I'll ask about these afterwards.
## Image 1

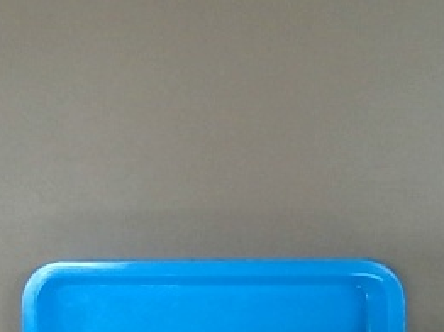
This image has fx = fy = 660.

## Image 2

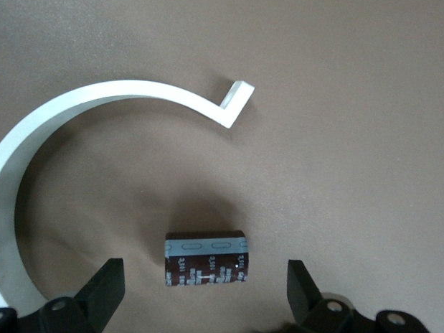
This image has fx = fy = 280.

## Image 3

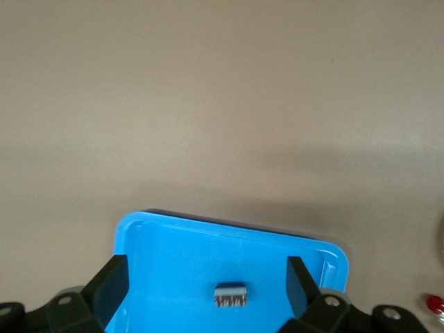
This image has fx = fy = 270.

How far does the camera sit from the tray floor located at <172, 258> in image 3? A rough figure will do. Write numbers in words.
Sixteen inches.
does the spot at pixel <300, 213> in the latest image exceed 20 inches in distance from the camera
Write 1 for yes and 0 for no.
0
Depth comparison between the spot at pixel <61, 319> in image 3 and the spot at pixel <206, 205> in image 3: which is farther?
The spot at pixel <206, 205> in image 3.
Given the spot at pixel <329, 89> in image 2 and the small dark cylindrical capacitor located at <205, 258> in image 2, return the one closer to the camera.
The small dark cylindrical capacitor located at <205, 258> in image 2.
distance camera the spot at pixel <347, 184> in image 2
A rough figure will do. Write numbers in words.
Seven inches.
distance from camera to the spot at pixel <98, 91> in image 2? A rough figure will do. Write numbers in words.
Five inches.
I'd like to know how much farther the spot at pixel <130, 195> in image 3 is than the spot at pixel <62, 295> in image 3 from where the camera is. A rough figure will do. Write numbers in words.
Twelve inches.
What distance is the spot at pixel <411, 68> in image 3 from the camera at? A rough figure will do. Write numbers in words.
Fifteen inches.
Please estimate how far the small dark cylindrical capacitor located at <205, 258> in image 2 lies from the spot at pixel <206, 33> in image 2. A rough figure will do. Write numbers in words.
Five inches.
